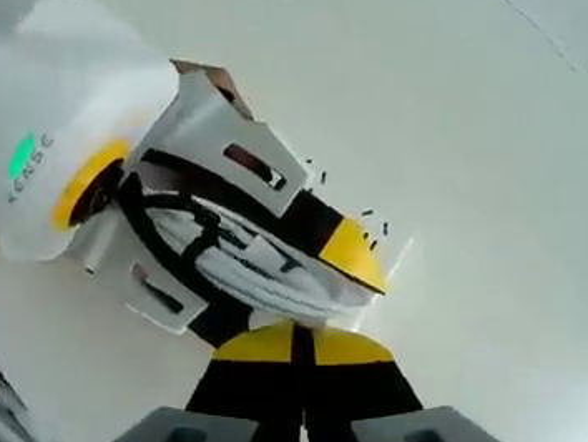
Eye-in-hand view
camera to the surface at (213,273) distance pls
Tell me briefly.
Roughly 13.4 cm.
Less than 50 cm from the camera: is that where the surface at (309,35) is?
Yes.
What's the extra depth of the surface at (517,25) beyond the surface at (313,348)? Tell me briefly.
It's 16.2 cm farther away.
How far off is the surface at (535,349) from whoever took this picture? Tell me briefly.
21.1 cm from the camera.
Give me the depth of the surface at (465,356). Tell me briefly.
Maybe 20.8 cm.
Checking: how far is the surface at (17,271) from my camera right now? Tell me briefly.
It's roughly 19.4 cm from the lens.
